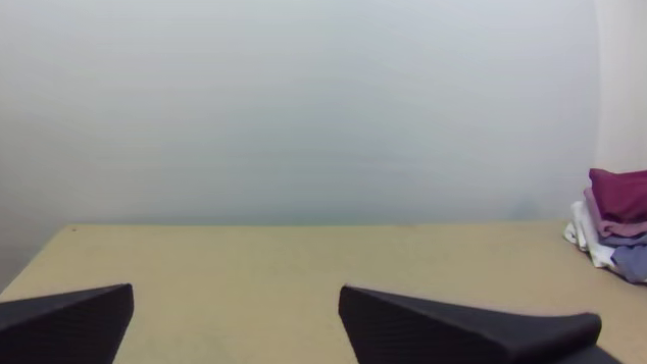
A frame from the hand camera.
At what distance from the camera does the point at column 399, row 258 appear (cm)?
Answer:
approximately 45.6 cm
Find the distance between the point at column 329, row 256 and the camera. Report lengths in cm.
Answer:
approximately 43.8 cm
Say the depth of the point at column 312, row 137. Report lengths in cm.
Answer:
approximately 59.9 cm
